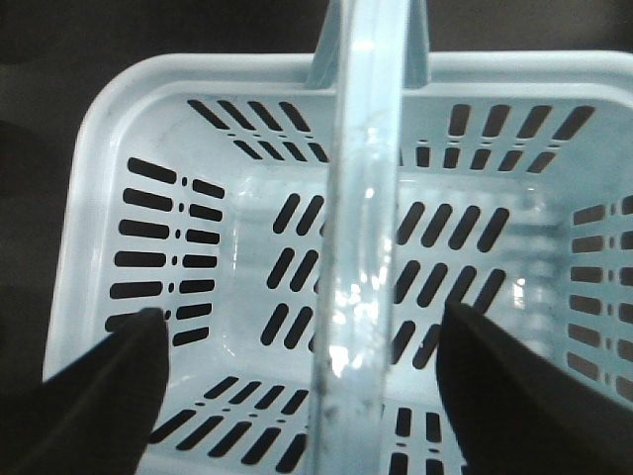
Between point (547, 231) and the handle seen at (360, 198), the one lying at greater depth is point (547, 231).
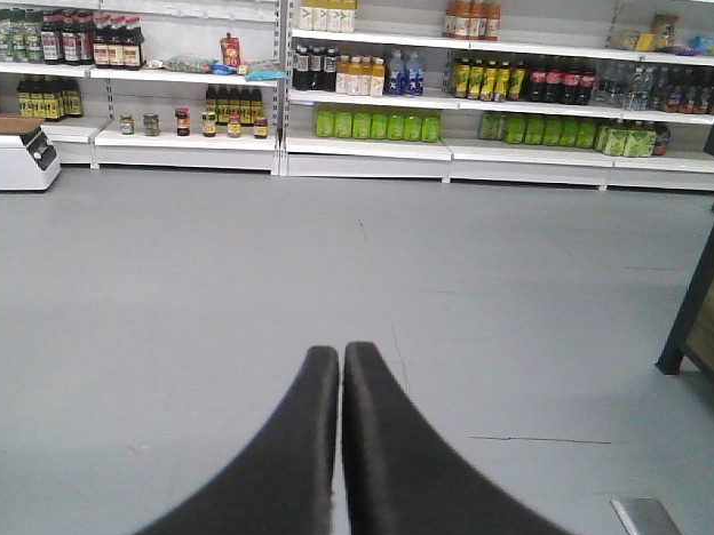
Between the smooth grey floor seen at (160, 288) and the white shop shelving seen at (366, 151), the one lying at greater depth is the white shop shelving.
